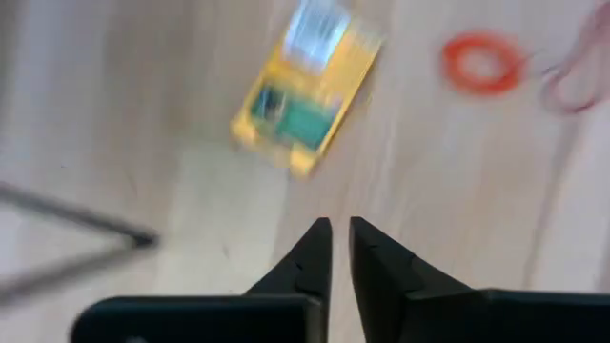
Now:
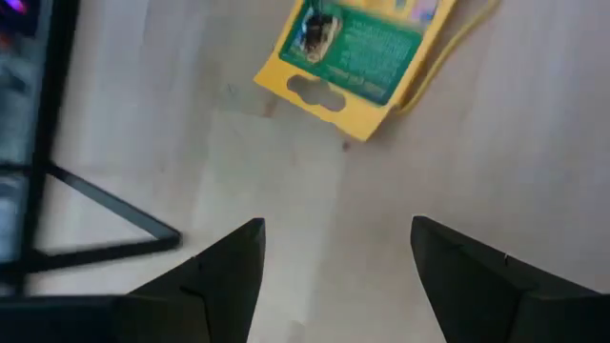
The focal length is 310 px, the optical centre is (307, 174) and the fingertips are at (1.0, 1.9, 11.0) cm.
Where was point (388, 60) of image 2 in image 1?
[315, 129]
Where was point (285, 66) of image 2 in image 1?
[253, 127]
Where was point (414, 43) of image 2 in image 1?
[329, 122]
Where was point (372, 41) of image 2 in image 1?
[306, 119]
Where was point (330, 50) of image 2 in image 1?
[281, 123]
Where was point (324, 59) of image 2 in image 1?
[277, 127]
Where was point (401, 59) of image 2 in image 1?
[323, 129]
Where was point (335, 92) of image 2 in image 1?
[285, 146]
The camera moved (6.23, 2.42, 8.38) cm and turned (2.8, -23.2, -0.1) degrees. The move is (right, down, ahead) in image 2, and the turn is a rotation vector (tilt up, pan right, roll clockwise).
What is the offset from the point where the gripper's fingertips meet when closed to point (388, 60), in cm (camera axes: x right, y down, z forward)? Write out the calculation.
In image 1: (315, 129)
Lens distortion: small
With the camera's turn undone = (315, 129) rotated by (-2.8, 23.2, 0.1) degrees = (449, 141)
Shift in y = 141 - 60 = 81 px
Pixels from centre = 141 - 174 = -33 px
Depth = (focal length * move down - pixels from centre * move ahead) / shift = (310 * 2.42 - (-33) * 8.38) / 81 = (750.2 - (-276.54)) / 81 = 1026.74 / 81 = 12.7 cm
Right of the camera = (x - centre x) * depth / focal length = (388 - 307) * 12.7 / 310 = 3.3 cm
Down from the camera = (y - centre y) * depth / focal length = (60 - 174) * 12.7 / 310 = -4.7 cm
Offset = (right, down, depth) - fingertips = (3.3, -4.7, 12.7) - (1.0, 1.9, 11.0) = (2.3, -6.6, 1.7) cm
Would the fingertips close on that exact spot? no
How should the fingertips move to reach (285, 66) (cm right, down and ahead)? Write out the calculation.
In image 1: (253, 127)
Lens distortion: small
With the camera's turn undone = (253, 127) rotated by (-2.8, 23.2, 0.1) degrees = (380, 142)
Shift in x = 380 - 285 = 95 px
Pixels from centre = 380 - 307 = 73 px
Depth = (focal length * move right - pixels from centre * move ahead) / shift = (310 * 6.23 - 73 * 8.38) / 95 = (1931.3 - 611.74) / 95 = 1319.56 / 95 = 13.9 cm
Right of the camera = (x - centre x) * depth / focal length = (285 - 307) * 13.9 / 310 = -1.0 cm
Down from the camera = (y - centre y) * depth / focal length = (66 - 174) * 13.9 / 310 = -4.8 cm
Offset = (right, down, depth) - fingertips = (-1.0, -4.8, 13.9) - (1.0, 1.9, 11.0) = (-2.0, -6.7, 2.9) cm
Would the fingertips close on that exact spot? no
